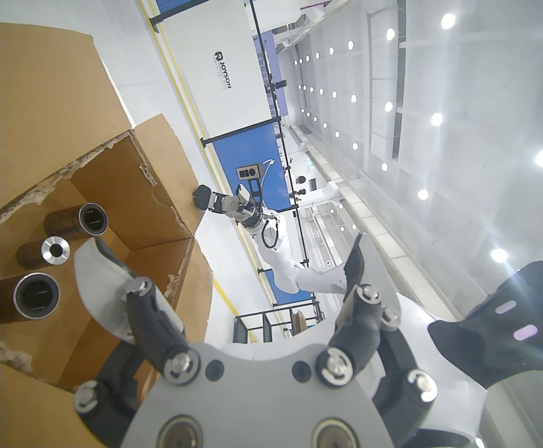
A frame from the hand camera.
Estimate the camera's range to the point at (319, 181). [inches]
about 267.0 in
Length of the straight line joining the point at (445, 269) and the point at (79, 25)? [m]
about 6.667 m
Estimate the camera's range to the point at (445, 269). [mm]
about 4389 mm
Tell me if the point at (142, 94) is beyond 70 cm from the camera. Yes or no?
yes
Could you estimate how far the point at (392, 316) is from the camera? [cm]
about 8.0 cm
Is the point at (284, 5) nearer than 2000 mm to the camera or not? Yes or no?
no
